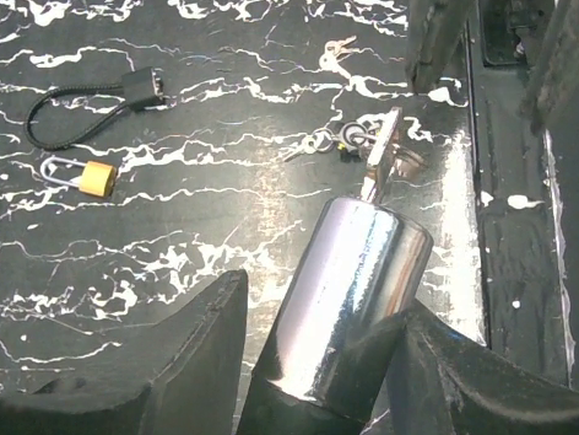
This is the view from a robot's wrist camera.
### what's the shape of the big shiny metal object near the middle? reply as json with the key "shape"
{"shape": "cylinder"}

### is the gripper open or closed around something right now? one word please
closed

### Tell me which of the spot at <128, 22> and the spot at <291, 336> is more distant from the lens.
I'd go with the spot at <128, 22>.

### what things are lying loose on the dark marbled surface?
a brass padlock, black cable lock, and keys

### How far does the spot at <214, 331> lie from the point of view of this shot?
I'd say 108 millimetres.

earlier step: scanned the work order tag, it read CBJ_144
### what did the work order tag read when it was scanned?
CBJ_144

